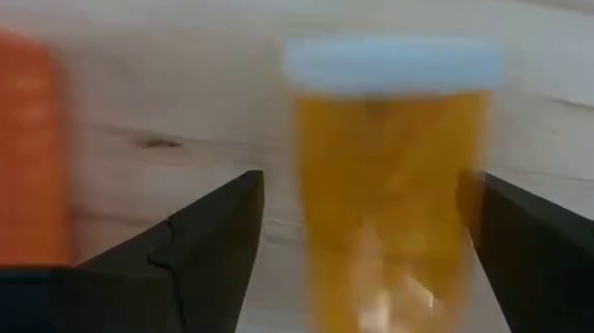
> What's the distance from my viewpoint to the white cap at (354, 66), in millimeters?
Looks like 109 millimeters.
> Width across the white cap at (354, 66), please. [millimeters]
Best guess: 15 millimeters.
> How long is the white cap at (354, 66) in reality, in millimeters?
It measures roughly 59 millimeters.
